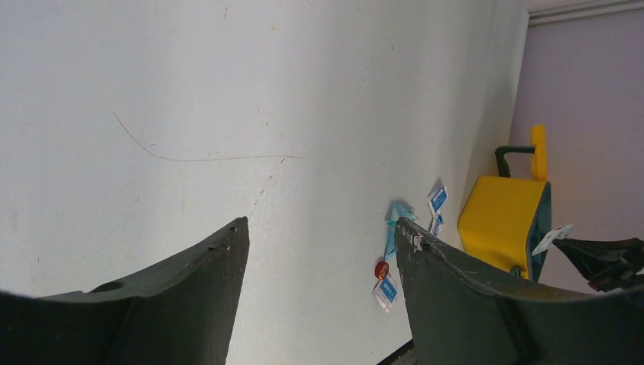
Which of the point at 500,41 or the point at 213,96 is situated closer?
the point at 213,96

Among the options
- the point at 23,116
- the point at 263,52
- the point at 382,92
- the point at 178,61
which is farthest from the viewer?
the point at 382,92

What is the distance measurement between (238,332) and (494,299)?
284 millimetres

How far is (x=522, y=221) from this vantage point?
23.23 inches

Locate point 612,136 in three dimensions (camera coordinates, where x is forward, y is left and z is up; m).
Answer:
(0.745, -0.664, 0.107)

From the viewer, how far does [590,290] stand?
77.3cm

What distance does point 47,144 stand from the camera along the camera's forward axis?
0.592 ft

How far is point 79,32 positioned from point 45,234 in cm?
11.7

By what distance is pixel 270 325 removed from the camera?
326 mm

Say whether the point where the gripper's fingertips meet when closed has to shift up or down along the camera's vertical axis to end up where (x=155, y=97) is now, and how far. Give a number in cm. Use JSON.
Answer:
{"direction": "up", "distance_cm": 7.6}

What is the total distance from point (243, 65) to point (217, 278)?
20.1cm

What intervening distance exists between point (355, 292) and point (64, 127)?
0.354m

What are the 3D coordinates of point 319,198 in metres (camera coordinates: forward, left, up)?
(0.349, 0.005, -0.017)

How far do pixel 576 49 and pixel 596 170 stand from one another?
299 mm

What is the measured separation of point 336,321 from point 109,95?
0.341 meters

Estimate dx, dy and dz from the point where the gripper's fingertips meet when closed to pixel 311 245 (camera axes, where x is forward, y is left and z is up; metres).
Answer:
(0.203, 0.012, -0.048)

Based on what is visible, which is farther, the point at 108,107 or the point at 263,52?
the point at 263,52

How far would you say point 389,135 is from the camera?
42.9 centimetres

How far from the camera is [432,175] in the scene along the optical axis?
1.766 feet

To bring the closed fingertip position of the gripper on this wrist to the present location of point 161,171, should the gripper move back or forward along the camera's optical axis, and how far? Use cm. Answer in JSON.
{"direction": "forward", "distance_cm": 7.8}

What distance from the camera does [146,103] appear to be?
0.214 m

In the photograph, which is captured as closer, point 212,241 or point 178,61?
point 212,241

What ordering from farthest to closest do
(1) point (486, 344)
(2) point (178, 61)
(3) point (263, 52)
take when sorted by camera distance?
(3) point (263, 52), (2) point (178, 61), (1) point (486, 344)

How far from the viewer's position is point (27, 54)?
169 mm

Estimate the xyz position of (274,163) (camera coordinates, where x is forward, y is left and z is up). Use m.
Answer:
(0.298, 0.045, 0.018)

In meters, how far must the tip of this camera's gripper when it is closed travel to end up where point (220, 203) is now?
0.142

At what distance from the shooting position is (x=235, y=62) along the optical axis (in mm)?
254
